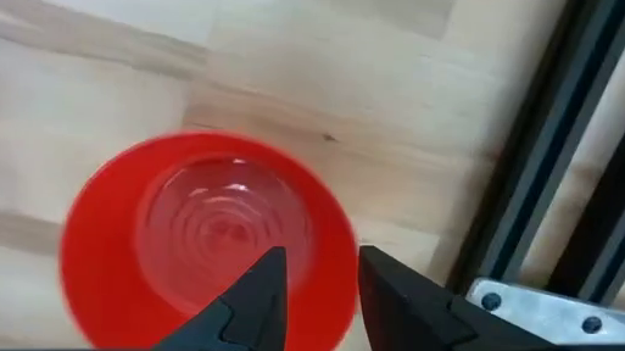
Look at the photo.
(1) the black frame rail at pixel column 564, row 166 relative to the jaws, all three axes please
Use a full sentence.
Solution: Getting the fingertips onto the black frame rail at pixel column 564, row 166 requires moving 108 mm right, 9 mm up and 72 mm forward.
